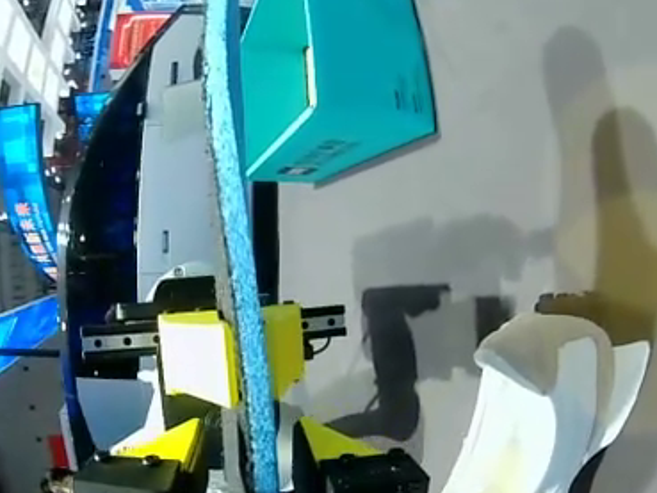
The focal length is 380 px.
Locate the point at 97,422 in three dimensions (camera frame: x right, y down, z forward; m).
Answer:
(-1.637, 1.273, 2.138)

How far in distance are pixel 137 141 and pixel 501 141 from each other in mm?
2568

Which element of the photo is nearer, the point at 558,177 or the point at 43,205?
the point at 558,177

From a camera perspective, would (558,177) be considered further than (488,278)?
No

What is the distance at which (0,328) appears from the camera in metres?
4.39

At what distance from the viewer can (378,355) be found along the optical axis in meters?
0.49

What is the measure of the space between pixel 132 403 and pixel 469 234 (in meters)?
2.69

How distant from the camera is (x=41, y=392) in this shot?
4.76m

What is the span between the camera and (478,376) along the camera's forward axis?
1.052ft

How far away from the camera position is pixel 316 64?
1.058 feet

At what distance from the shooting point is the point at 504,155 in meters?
0.30

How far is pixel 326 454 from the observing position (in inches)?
3.33

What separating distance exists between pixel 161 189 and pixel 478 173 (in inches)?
92.94

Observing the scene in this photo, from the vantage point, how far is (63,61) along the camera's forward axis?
17.096 feet

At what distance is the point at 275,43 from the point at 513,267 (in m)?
0.61

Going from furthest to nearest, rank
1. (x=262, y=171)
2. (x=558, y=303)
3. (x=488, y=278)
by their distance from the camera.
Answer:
(x=262, y=171)
(x=488, y=278)
(x=558, y=303)

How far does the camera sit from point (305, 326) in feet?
0.61

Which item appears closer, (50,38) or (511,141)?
(511,141)

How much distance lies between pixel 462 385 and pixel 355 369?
0.786 ft

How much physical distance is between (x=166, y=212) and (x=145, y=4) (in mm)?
5447

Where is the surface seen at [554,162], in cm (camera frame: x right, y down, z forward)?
(17.7, -6.7, 24.9)

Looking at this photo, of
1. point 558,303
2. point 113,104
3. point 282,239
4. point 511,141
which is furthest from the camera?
point 113,104

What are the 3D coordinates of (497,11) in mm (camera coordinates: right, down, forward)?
(167, -216, 274)
